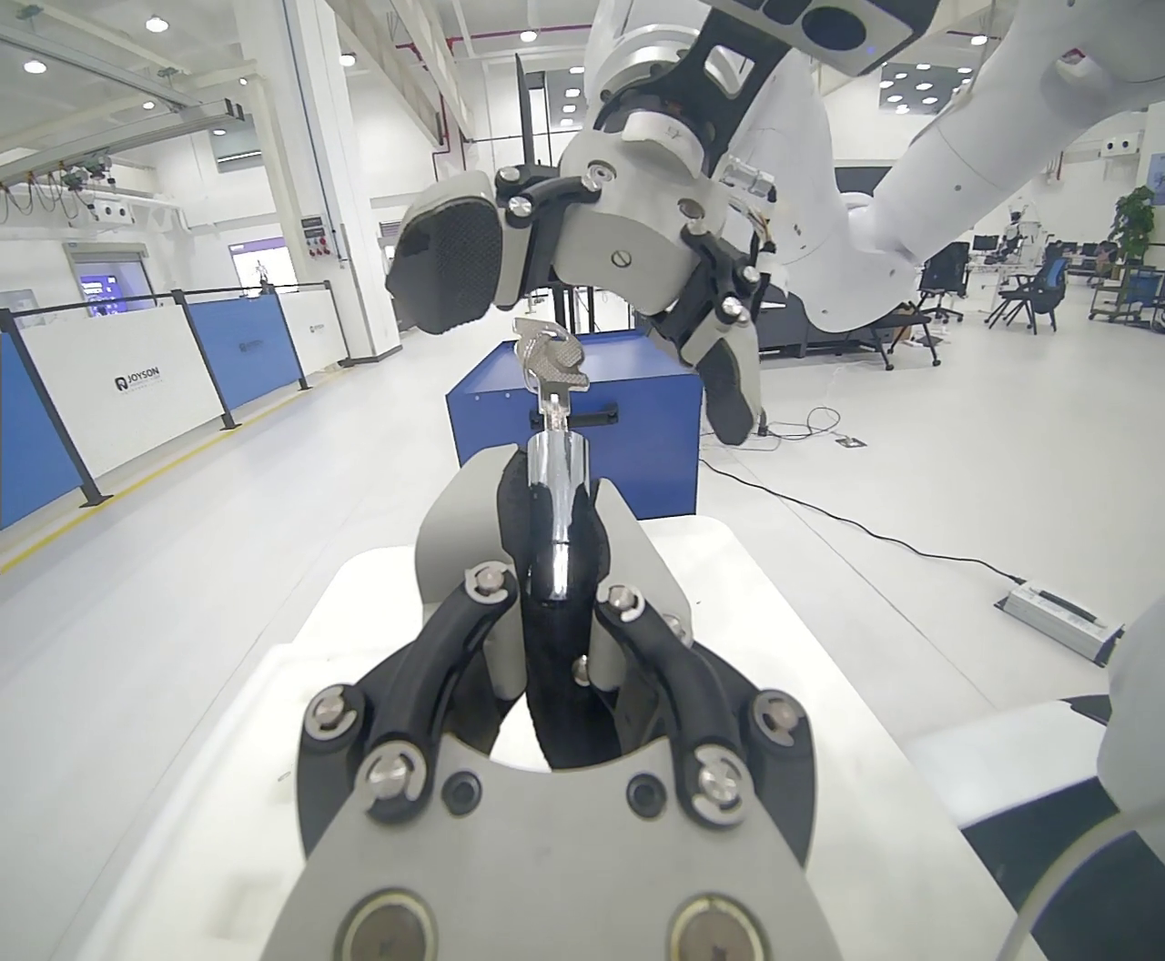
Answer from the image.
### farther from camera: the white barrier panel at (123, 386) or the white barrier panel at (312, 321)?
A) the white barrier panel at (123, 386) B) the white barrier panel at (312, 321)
B

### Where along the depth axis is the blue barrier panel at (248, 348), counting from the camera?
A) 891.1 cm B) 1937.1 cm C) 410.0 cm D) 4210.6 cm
C

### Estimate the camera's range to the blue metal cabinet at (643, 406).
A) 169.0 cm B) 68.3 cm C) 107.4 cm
B

